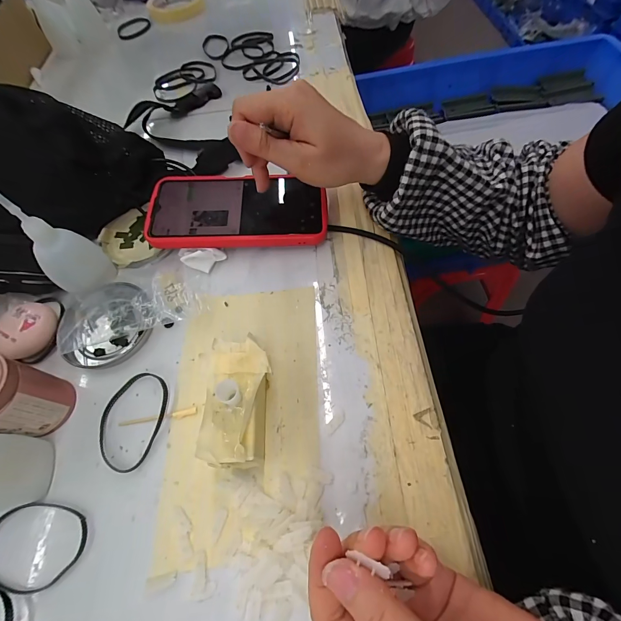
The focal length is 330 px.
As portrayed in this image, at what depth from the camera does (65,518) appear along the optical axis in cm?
22.1

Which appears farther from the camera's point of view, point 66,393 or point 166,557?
point 66,393

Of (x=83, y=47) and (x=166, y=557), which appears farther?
(x=83, y=47)

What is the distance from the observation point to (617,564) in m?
0.297

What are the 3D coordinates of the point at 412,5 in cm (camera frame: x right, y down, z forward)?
(28.0, -84.1, 91.0)

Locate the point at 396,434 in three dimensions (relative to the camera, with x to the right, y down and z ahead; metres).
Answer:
(0.061, 0.087, 0.232)

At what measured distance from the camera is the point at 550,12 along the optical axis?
6.240 feet

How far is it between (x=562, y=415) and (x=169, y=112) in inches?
23.88

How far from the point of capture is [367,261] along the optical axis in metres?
0.300

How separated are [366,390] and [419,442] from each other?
50 millimetres

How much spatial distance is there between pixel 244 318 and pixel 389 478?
0.542 ft

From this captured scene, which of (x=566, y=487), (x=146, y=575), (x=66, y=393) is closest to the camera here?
(x=146, y=575)

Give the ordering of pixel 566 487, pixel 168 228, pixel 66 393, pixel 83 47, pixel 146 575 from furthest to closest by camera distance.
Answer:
pixel 83 47, pixel 566 487, pixel 168 228, pixel 66 393, pixel 146 575

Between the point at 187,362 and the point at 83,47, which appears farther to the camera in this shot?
the point at 83,47

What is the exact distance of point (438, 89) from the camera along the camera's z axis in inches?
25.44

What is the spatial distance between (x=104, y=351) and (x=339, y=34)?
0.557 m

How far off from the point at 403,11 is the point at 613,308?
1.000 metres

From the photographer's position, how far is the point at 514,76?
25.68 inches

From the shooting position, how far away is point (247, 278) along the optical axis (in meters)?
0.305

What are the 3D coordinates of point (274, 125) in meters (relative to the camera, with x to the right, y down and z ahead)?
(-0.027, -0.139, 0.248)

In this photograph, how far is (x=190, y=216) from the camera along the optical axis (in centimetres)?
31.2

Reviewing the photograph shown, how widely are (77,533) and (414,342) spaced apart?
0.268 metres

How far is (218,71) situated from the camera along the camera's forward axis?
0.483 m
